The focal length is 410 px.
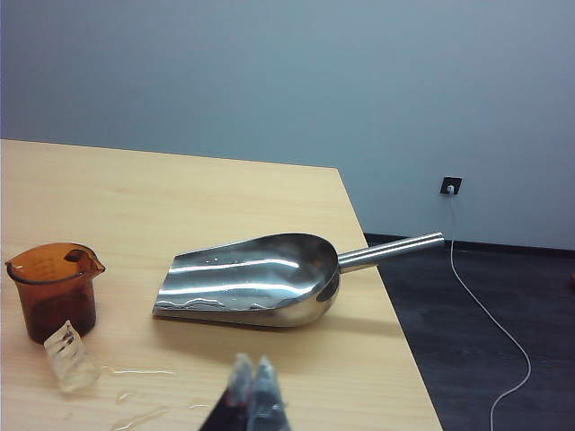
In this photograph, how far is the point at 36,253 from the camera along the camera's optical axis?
1.066 ft

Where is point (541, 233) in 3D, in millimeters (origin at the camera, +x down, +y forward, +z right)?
(101, 2116, 1281)

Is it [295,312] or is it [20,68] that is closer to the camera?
[295,312]

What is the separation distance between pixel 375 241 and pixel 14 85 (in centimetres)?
174.9

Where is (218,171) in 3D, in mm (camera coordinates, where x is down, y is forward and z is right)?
(-75, 712, -129)

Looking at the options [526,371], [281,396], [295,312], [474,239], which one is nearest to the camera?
[281,396]

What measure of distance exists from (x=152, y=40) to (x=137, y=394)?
1.596 m

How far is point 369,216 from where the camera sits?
79.56 inches

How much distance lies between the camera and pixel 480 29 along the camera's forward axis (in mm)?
1664

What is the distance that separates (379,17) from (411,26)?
5.51 inches

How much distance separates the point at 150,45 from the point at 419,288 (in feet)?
4.936

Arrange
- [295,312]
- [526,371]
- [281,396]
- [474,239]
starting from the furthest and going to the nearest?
[474,239], [526,371], [295,312], [281,396]

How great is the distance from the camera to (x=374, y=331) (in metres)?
0.375

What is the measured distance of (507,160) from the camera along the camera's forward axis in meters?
1.934

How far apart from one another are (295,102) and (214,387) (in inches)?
61.03

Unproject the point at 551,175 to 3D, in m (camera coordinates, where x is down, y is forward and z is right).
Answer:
(-0.187, 1.978, 1.245)

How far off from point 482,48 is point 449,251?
3.261 ft

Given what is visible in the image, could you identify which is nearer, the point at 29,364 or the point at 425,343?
the point at 29,364

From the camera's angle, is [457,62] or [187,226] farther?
[457,62]

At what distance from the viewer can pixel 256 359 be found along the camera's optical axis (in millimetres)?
328

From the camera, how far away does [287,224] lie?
55.3 centimetres

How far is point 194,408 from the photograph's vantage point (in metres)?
0.282

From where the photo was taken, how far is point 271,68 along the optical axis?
5.446ft
